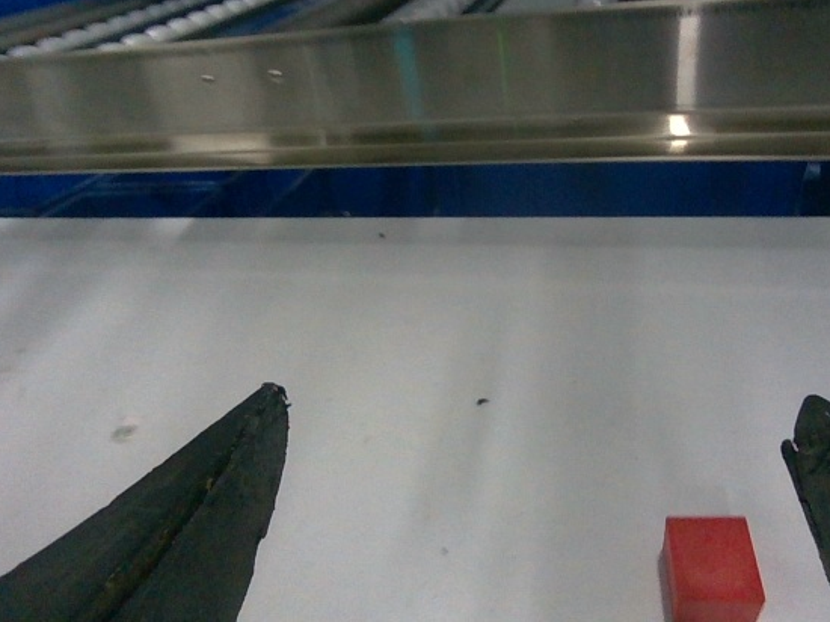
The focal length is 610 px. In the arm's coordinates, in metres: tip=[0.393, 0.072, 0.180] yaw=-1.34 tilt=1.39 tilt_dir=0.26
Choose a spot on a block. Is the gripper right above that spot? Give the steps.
Block: at (711, 565)
Spot straight below the gripper: below the image
Gap right in the image ≈ 0.055 m
Gap up in the image ≈ 0.047 m
Image right, in the arm's axes = (cos(yaw), sin(yaw)) = (cos(-1.34), sin(-1.34)) = (0.229, -0.973)
Image up, in the arm's axes = (-sin(yaw), cos(yaw)) = (0.973, 0.229)
Move = gap right × image right + gap up × image up = 0.055 × (0.229, -0.973) + 0.047 × (0.973, 0.229) = (0.058, -0.043) m
Target = tip + move = (0.393, 0.072) + (0.058, -0.043) = (0.451, 0.029) m
Distance to move = √(0.058² + (-0.043)²) = 0.072 m
Lined up (within 0.02 m)? 0.072 ≥ 0.02, so no
